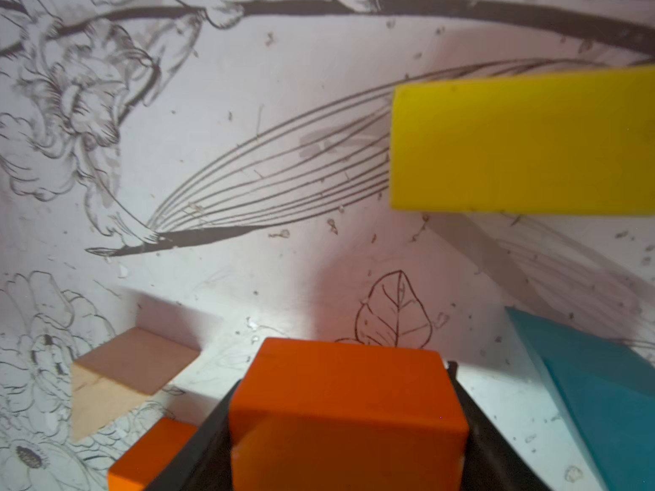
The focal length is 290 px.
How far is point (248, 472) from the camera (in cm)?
7.5
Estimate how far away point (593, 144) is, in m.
0.063
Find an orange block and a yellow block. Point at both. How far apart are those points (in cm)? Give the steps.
Orange block: at (347, 418), depth ≈ 7.0 cm
Yellow block: at (550, 143), depth ≈ 6.5 cm
Gap across the image ≈ 7.7 cm
Depth gap = 7.0 - 6.5 = 0.5 cm
Straight-line distance = √(gap across the image² + depth gap²) = √(7.7² + 0.5²) = 7.7 cm
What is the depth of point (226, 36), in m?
0.109
